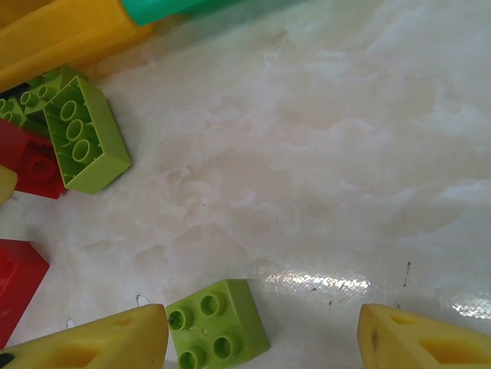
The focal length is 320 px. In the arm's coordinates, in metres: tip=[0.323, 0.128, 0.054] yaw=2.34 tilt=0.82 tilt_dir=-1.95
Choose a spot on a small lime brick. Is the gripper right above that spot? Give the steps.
Small lime brick: at (216, 326)
Going straight down, the gripper lands at: (304, 312)
Offset right in the image ≈ -0.030 m
Offset up in the image ≈ -0.005 m
Image right, in the arm's axes = (cos(yaw), sin(yaw)) = (cos(2.34), sin(2.34)) = (-0.696, 0.718)
Image up, in the arm's axes = (-sin(yaw), cos(yaw)) = (-0.718, -0.696)
Move = offset right × image right + offset up × image up = -0.030 × (-0.696, 0.718) + (-0.005) × (-0.718, -0.696) = (0.024, -0.018) m
Goal = tip + move = (0.323, 0.128) + (0.024, -0.018) = (0.347, 0.110) m
Distance to move = √(0.024² + (-0.018)²) = 0.030 m
Lined up (within 0.02 m)? 0.030 ≥ 0.02, so no
